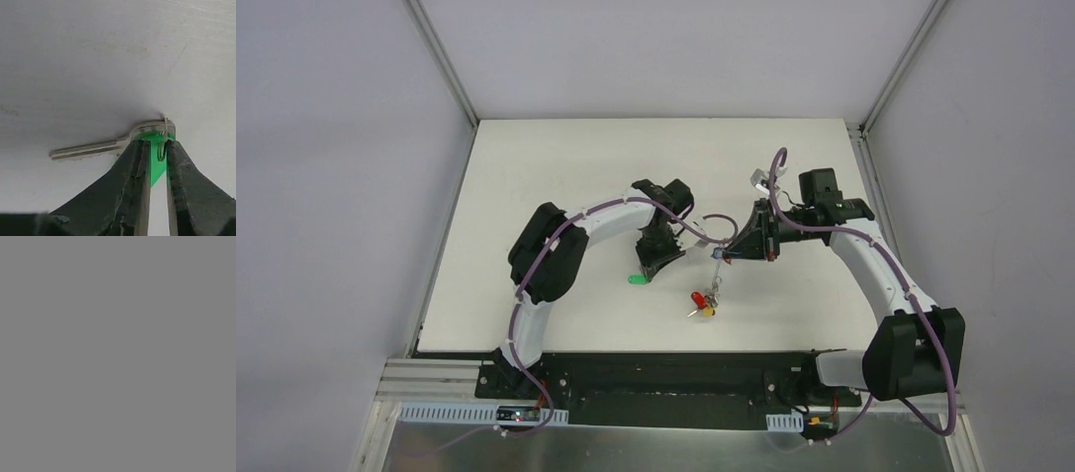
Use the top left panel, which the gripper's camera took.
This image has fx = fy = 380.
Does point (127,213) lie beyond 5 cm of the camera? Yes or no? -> Yes.
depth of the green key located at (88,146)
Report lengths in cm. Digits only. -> 15.8
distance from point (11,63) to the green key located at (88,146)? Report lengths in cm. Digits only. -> 5.0
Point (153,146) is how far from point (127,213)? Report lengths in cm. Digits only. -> 7.6
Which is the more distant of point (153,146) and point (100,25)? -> point (153,146)
